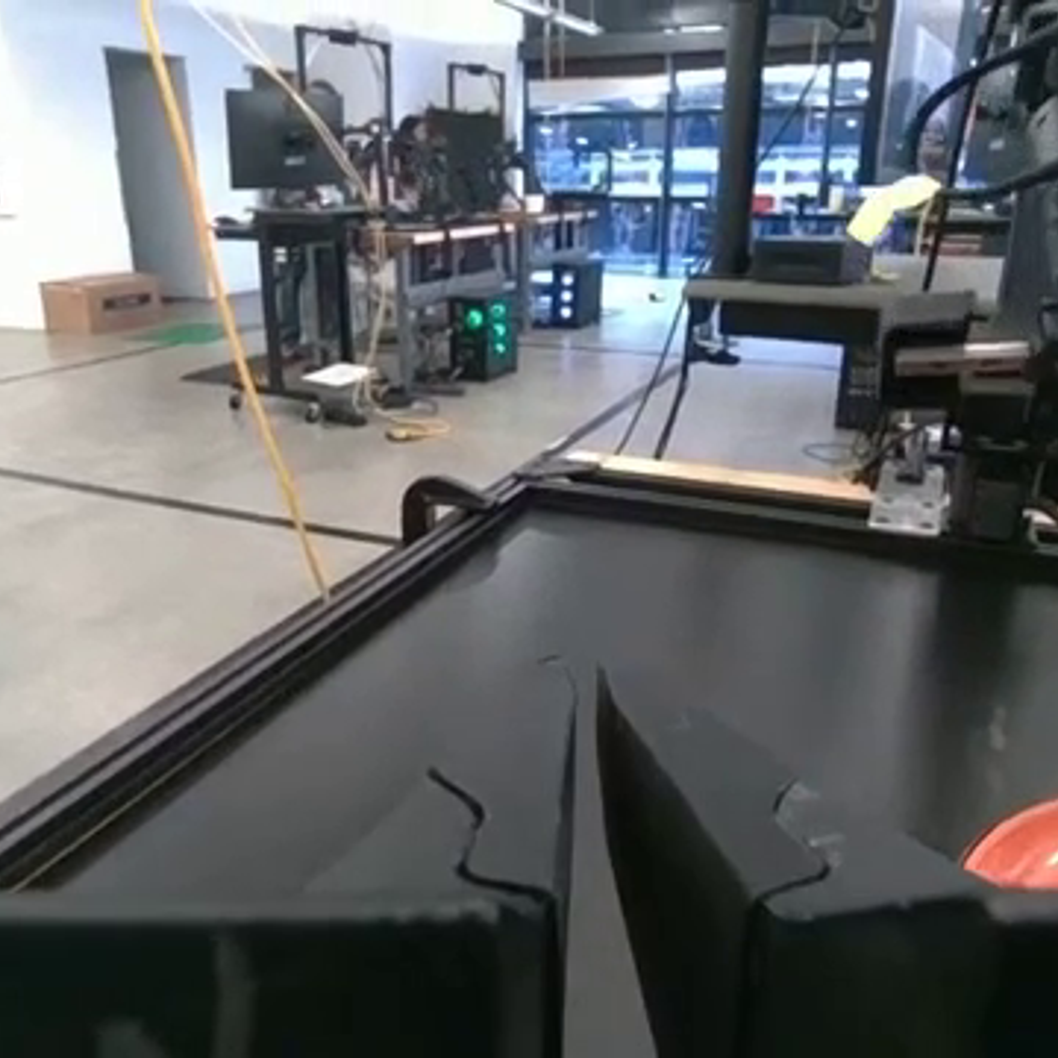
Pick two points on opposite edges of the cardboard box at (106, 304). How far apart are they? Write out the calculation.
True size: about 72.9 cm
Edges: (46, 309), (160, 300)
Size in pixels = sqrt((160 - 46)^2 + (309 - 300)^2) = 114 px
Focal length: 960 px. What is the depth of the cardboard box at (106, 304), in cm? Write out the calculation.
Distance from the camera = focal length * true size / size in pixels = 960 * 72.9 / 114 = 613.9 cm
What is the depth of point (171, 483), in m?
3.873
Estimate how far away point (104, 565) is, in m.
3.107
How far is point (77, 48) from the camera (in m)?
6.033
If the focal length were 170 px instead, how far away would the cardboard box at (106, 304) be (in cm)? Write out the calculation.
Distance from the camera = focal length * true size / size in pixels = 170 * 72.9 / 114 = 108.7 cm
